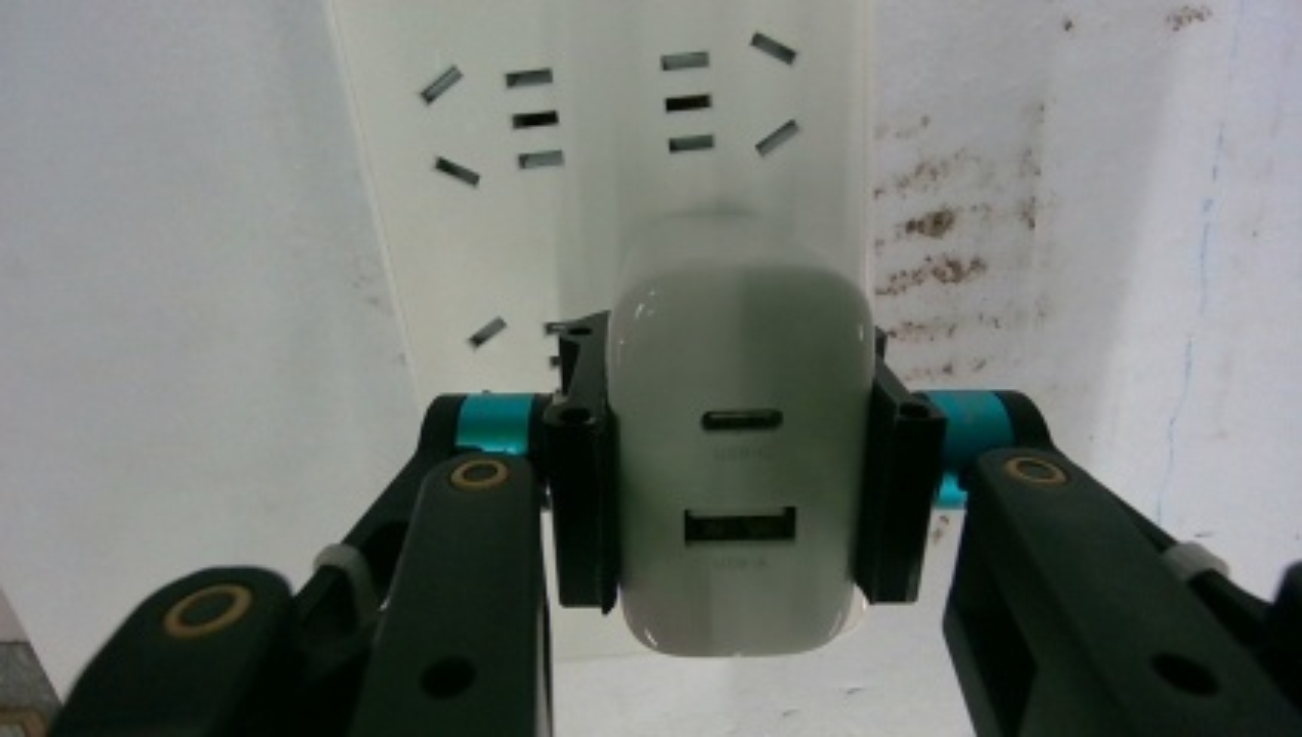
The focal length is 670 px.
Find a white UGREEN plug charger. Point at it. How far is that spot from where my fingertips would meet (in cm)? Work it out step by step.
Where the fingertips would meet: at (703, 406), depth ≈ 11.2 cm
White UGREEN plug charger: at (738, 348), depth ≈ 8.3 cm
Ahead = object depth - fingertip depth = 8.3 - 11.2 = -2.9 cm
Right of the fingertips ≈ 0.2 cm
Down from the fingertips ≈ -0.9 cm
Total distance = √(ahead² + right² + down²) = √((-2.9)² + 0.2² + (-0.9)²) = 3.0 cm
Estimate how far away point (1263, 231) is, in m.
0.144
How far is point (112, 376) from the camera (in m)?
0.155
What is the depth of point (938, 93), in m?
0.135
